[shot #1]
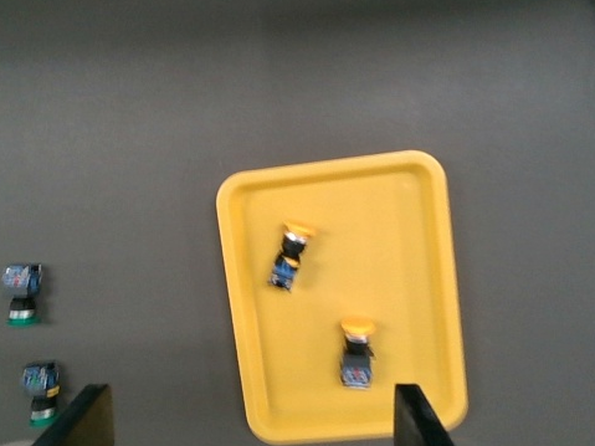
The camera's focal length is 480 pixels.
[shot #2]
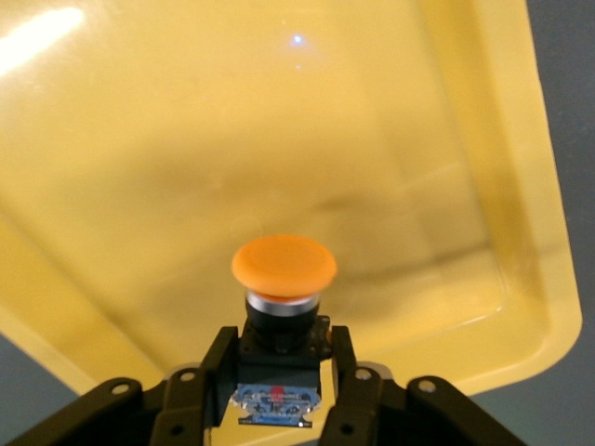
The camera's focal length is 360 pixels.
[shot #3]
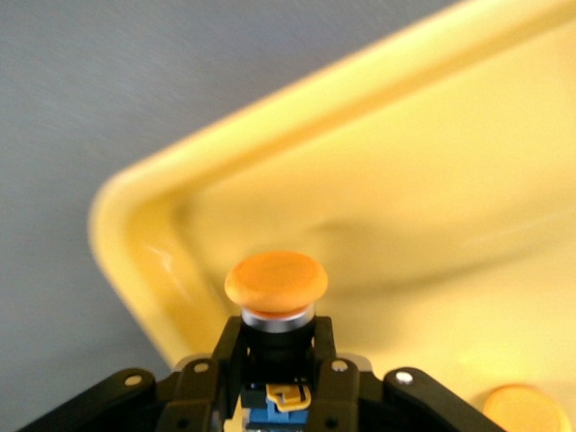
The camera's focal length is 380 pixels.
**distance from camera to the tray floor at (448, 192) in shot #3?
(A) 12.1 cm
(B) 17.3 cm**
(B)

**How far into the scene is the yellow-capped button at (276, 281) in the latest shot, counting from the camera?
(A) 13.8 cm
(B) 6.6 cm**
(A)

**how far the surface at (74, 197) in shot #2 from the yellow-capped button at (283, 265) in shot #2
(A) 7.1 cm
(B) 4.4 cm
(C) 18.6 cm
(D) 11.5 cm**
(D)

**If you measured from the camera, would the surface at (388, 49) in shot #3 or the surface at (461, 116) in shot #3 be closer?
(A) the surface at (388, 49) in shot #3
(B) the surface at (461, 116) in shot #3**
(A)

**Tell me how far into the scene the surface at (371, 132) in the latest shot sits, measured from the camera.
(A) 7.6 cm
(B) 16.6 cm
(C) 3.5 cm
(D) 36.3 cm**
(B)

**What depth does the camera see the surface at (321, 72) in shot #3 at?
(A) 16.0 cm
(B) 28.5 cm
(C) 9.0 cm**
(A)

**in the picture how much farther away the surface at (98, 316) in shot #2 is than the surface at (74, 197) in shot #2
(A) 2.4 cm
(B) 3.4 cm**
(B)

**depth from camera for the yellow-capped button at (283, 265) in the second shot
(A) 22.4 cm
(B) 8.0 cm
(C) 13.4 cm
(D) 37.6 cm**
(C)

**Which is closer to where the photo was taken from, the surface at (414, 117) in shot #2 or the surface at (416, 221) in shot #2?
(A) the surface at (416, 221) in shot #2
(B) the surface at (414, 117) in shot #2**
(B)

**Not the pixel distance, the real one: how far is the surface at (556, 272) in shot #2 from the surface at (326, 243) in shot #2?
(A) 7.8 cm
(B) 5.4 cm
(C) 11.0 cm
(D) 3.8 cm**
(C)

